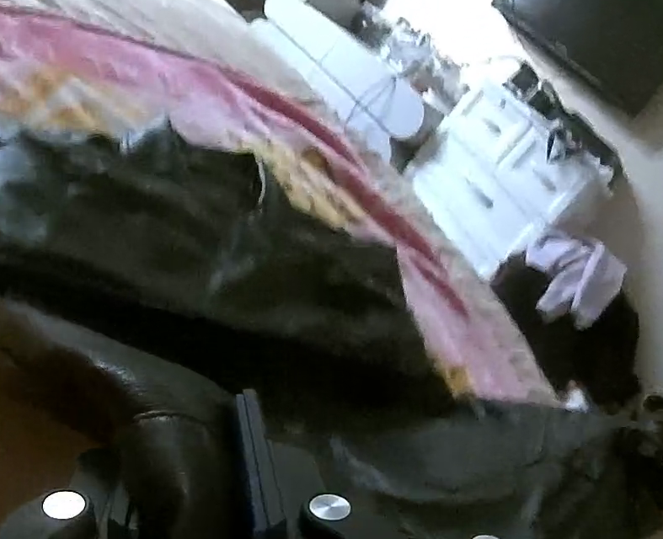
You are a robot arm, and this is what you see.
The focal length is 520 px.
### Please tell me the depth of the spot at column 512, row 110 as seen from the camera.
161.4 centimeters

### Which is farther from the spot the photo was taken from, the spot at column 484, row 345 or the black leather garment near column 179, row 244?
the spot at column 484, row 345

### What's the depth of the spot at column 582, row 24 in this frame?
167.1 centimeters

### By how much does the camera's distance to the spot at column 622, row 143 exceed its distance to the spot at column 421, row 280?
90.7 centimeters

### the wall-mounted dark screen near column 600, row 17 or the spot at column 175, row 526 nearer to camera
the spot at column 175, row 526

